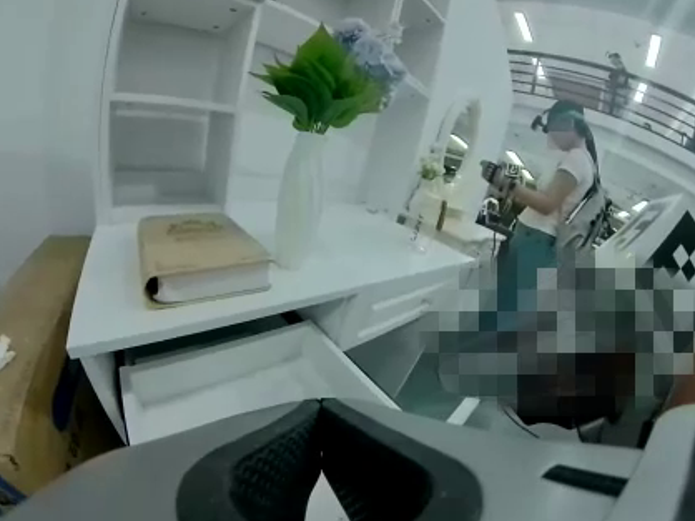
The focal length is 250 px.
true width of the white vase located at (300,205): 0.063 m
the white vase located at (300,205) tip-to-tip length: 0.205 m
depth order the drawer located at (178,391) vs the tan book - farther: the drawer
